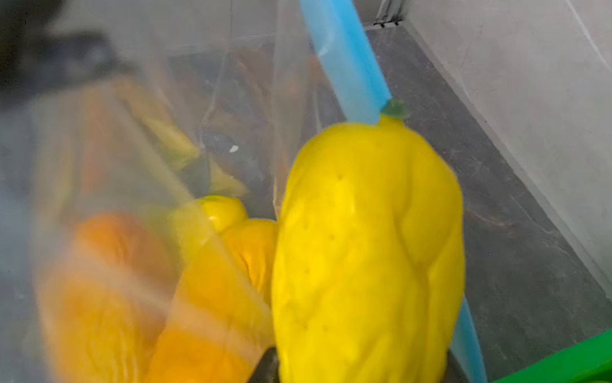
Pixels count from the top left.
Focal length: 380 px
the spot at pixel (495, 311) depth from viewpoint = 37.2 centimetres
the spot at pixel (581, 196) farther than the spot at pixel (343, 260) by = 35.1 centimetres
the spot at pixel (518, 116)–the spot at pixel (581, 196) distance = 12.2 centimetres
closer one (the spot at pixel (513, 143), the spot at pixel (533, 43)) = The spot at pixel (533, 43)
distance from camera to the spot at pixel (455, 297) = 7.2 centimetres
